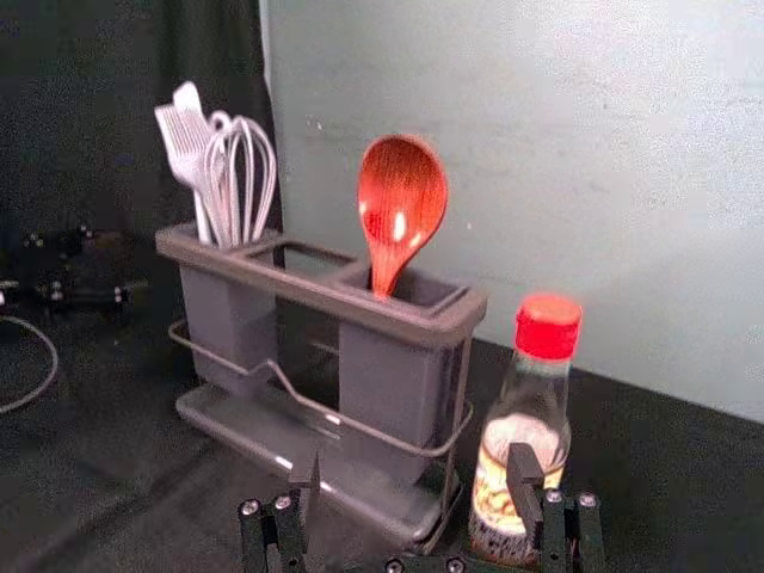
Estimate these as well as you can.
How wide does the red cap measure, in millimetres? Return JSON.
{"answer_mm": 28}
